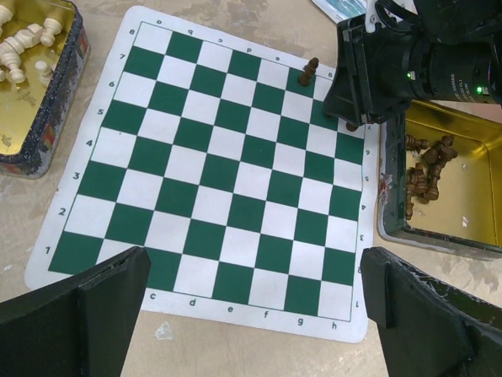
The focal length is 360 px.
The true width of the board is thirty-three centimetres.
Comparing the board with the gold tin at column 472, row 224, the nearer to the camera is the board.
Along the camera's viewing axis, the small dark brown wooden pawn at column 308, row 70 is forty-three centimetres out.
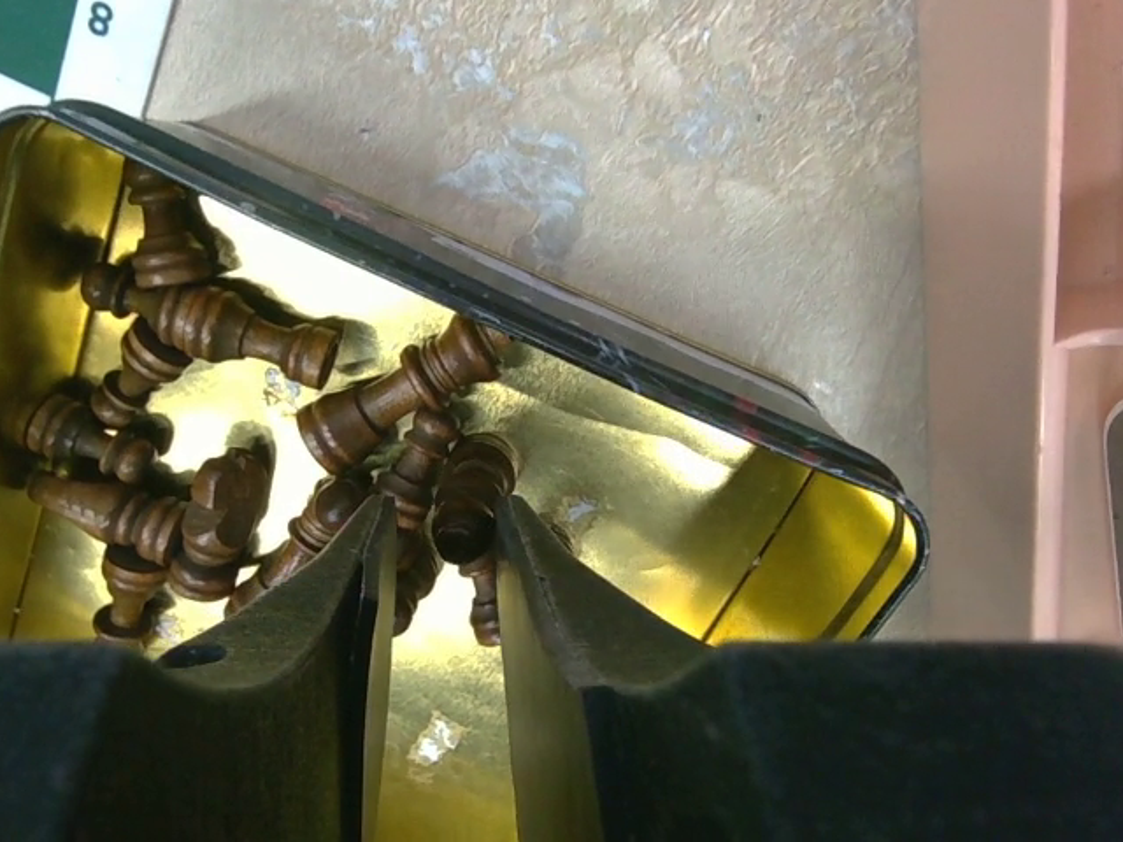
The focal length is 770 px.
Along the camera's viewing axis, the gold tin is eighteen centimetres out.
